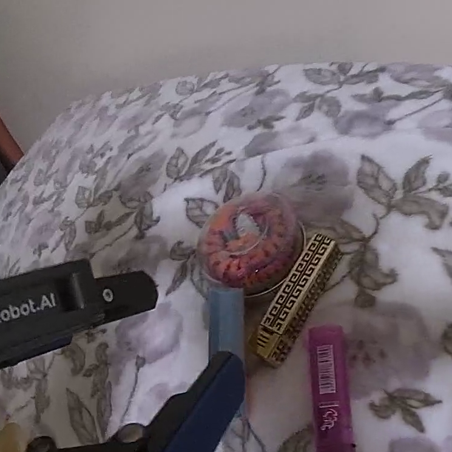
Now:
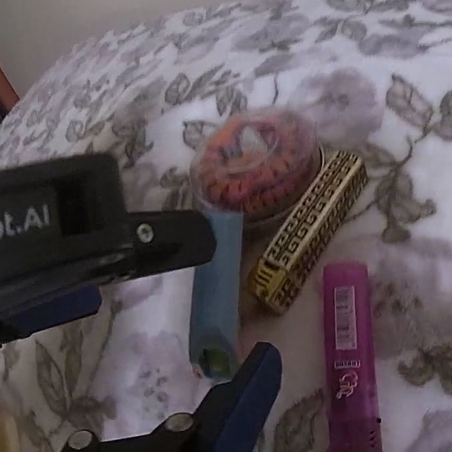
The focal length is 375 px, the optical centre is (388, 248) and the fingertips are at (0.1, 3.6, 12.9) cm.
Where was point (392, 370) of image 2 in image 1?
[364, 407]
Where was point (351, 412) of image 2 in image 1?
[333, 440]
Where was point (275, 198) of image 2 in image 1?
[268, 275]
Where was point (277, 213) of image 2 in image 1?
[270, 287]
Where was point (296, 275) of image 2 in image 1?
[287, 336]
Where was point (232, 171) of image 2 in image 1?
[232, 253]
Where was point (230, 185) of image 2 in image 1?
[231, 264]
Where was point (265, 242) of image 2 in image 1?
[262, 311]
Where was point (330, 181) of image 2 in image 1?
[310, 260]
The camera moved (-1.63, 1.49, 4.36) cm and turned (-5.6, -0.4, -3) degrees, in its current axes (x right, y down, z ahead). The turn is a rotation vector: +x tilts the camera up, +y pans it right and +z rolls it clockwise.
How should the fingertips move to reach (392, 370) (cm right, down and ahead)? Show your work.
Match in image 1: (364, 407)
Lens distortion: significant, but it mostly cancels in the depth
Corrected for the turn = (364, 407) rotated by (5.6, 0.4, 3) degrees = (360, 364)
Parallax in x = 360 - 392 = -32 px
Pixels from centre = 360 - 388 = -28 px
Depth = (focal length * move right - pixels from centre * move ahead) / parallax = (375 * (-1.63) - (-28) * 4.36) / (-32) = (-611.25 - (-122.08)) / (-32) = -489.17 / (-32) = 15.3 cm
Right of the camera: about 0.2 cm
Down from the camera: about 5.2 cm
Offset = (right, down, depth) - fingertips = (0.2, 5.2, 15.3) - (0.1, 3.6, 12.9) = (0.1, 1.6, 2.4) cm
Between the fingers? no
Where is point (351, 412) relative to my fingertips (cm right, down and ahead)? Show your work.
Match in image 1: (333, 440)
Lens distortion: too large to triangulate
Estimated depth: about 12.8 cm
Right of the camera: about -1.3 cm
Down from the camera: about 6.0 cm
Offset = (right, down, depth) - fingertips = (-1.3, 6.0, 12.8) - (0.1, 3.6, 12.9) = (-1.4, 2.4, -0.1) cm
Between the fingers? no
